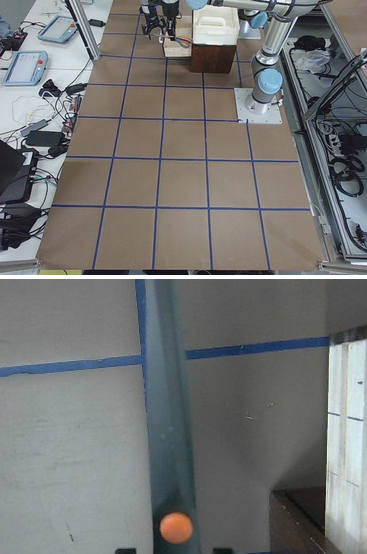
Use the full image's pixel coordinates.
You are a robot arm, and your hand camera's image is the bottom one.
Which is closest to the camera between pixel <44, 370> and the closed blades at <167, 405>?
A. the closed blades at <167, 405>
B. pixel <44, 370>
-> A
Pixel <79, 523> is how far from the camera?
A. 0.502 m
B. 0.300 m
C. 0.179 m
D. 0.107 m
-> A
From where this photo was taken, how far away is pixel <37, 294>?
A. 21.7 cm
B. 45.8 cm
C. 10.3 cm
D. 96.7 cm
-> B
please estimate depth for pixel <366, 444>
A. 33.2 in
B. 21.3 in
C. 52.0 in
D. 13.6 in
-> D
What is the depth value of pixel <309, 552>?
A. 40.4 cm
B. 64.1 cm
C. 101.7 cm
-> A
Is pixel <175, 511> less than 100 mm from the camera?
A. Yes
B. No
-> B
